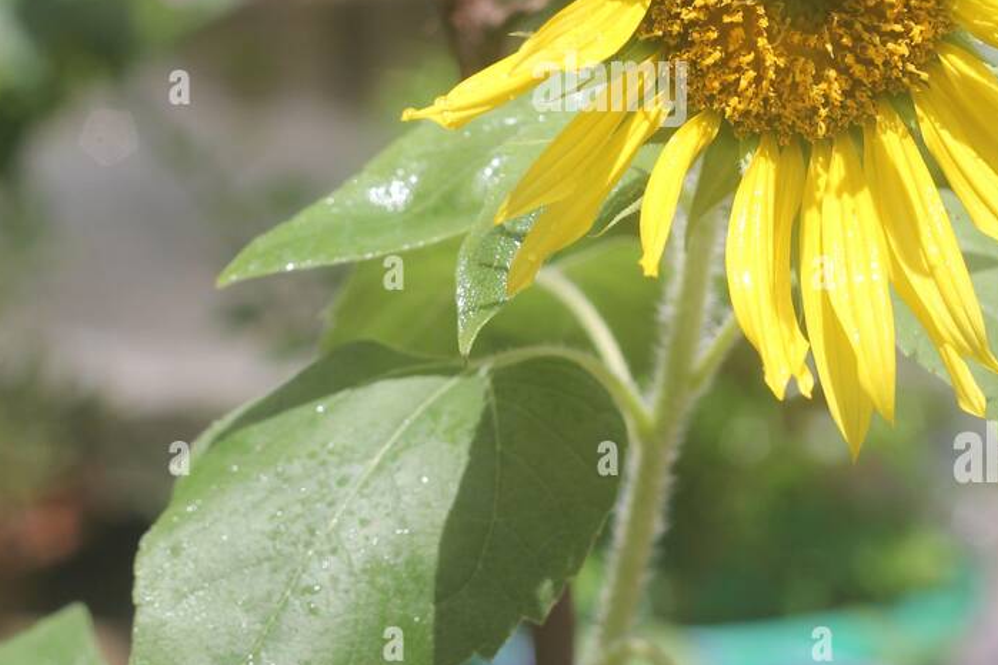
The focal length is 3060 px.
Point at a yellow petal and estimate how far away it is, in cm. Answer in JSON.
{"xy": [824, 314], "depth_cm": 69.2}
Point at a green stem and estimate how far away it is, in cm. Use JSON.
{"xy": [638, 513], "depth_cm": 74.8}
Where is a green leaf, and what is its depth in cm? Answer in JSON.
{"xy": [347, 565], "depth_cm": 67.0}
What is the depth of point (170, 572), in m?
0.666
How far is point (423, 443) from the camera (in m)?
0.691
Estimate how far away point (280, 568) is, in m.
0.670
